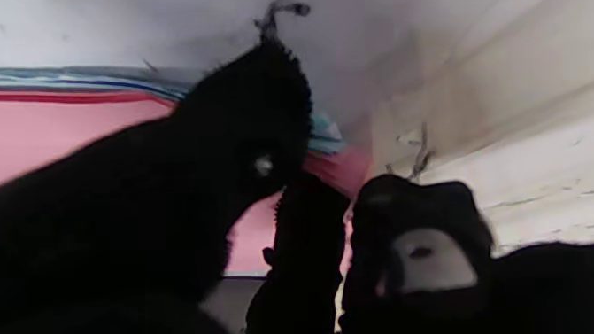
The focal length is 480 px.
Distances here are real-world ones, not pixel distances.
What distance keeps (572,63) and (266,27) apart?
0.065m

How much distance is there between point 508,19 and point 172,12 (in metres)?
0.063

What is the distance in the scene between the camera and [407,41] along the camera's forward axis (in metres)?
0.096

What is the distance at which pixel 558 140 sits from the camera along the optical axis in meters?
0.128

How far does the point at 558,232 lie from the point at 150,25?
17.7 centimetres

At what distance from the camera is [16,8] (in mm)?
93

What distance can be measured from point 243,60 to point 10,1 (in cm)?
4.3

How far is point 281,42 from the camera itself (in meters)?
0.098

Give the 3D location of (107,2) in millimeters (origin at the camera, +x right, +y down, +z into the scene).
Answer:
(-34, -30, 90)

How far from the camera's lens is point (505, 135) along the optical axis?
12.7 cm

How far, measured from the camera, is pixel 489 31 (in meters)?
0.092

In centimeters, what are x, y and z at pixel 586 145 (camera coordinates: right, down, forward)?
(8.1, -0.6, 12.9)

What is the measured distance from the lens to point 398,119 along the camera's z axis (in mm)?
120

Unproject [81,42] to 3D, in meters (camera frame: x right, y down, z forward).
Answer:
(-0.043, -0.025, 0.100)

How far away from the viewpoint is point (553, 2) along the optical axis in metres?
0.085

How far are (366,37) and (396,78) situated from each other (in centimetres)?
1.5

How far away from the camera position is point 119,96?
0.117 metres
